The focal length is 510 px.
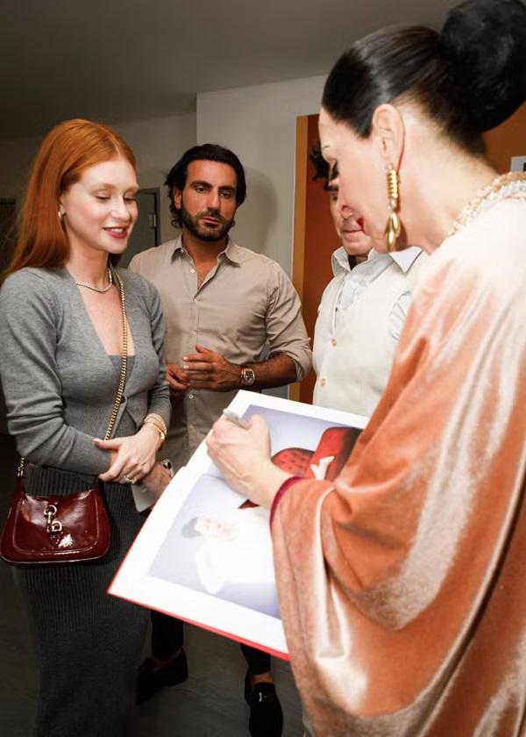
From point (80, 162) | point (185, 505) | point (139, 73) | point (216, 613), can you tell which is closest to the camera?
point (216, 613)

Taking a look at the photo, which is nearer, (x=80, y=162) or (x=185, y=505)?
(x=185, y=505)

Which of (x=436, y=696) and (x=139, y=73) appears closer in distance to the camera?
(x=436, y=696)

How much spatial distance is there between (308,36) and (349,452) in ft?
7.77

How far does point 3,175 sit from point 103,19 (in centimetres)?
309

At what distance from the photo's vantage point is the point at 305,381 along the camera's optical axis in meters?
3.06

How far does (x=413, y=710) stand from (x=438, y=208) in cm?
60

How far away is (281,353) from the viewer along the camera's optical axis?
6.57ft

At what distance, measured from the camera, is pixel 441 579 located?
0.56 m

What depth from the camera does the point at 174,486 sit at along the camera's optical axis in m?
0.85

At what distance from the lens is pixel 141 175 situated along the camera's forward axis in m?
4.19

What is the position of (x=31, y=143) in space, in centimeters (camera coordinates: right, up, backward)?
(-212, 206, -470)

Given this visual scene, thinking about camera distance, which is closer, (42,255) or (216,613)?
(216,613)

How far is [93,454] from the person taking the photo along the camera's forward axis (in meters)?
1.11

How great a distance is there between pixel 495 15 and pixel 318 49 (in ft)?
7.72

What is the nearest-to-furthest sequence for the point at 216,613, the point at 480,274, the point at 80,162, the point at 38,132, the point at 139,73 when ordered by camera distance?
the point at 480,274, the point at 216,613, the point at 80,162, the point at 139,73, the point at 38,132

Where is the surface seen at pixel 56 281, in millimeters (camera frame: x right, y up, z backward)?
(-448, 189, -1112)

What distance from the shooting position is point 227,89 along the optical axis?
10.7 feet

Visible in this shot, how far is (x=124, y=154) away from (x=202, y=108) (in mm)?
2517

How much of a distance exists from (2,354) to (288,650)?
0.79 meters

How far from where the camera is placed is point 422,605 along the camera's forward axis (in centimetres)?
57

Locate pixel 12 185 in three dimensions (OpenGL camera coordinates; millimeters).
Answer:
(-2363, 1726, -4840)

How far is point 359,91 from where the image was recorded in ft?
2.15
